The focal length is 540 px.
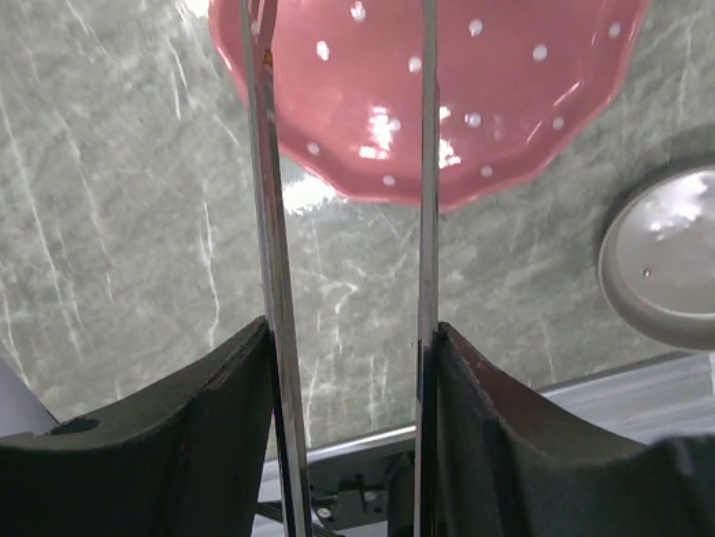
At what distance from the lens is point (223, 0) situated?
245 mm

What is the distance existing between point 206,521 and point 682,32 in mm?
291

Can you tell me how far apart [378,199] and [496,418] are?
21.0cm

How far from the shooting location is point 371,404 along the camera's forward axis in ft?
1.254

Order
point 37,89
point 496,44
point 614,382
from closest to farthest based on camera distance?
point 496,44 → point 37,89 → point 614,382

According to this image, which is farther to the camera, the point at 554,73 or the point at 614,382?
the point at 614,382

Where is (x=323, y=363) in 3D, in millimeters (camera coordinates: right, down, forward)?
(-23, 65, 368)

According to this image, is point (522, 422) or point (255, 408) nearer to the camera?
point (522, 422)

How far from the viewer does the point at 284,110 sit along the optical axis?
0.276 meters

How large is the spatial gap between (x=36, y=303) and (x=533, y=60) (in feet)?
1.124

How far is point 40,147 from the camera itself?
0.310 metres

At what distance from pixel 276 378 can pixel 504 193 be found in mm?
203

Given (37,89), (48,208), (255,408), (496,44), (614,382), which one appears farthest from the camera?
(614,382)

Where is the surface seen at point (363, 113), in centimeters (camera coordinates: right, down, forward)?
(0.3, -8.0, 27.5)

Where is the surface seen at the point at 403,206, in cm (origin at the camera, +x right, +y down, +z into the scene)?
(2.7, -3.6, 30.8)

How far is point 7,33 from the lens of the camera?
0.281m

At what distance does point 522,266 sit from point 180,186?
20.8 centimetres

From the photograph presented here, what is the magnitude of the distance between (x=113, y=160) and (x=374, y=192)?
0.153 meters

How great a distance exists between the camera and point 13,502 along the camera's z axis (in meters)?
0.048

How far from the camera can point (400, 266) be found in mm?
327

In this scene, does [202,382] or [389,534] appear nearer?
[202,382]

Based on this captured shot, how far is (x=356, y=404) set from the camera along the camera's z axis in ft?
1.259

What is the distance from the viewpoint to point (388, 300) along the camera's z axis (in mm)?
340
